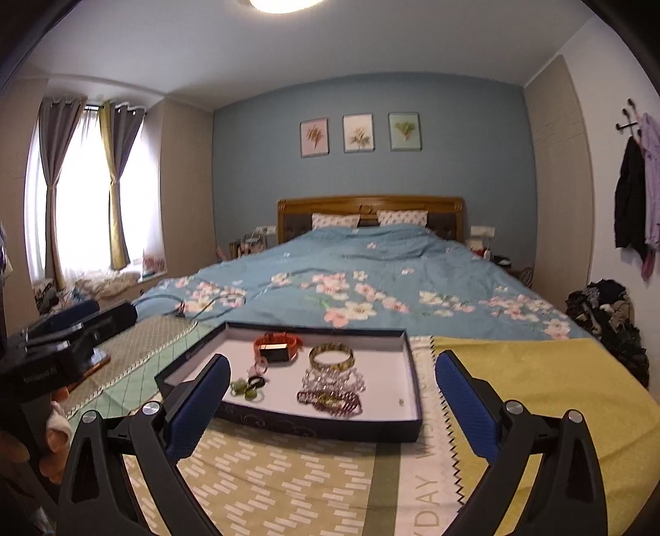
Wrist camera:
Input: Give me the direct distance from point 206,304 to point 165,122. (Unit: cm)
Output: That's roughly 235.5 centimetres.
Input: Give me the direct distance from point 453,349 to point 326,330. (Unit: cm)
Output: That's roughly 19.6 centimetres.
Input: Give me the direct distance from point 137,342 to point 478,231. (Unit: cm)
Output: That's roughly 255.1 centimetres.
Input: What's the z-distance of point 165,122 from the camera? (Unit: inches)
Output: Close to 70.4 inches.
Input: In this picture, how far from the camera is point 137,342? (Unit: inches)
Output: Roughly 14.6 inches from the viewpoint.
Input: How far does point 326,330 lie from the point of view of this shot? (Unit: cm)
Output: Point 326,330 sits about 38.3 centimetres away.
